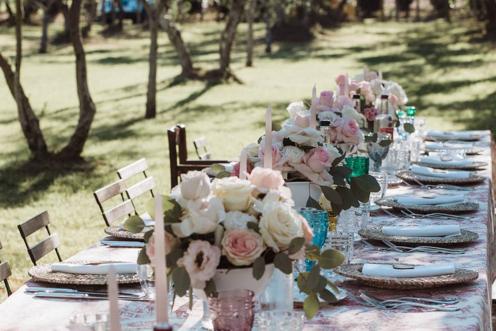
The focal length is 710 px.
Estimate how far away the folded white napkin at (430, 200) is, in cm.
363.7
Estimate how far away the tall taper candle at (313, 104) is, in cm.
323.4
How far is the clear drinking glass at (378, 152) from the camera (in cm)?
417.2
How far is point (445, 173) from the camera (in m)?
4.34
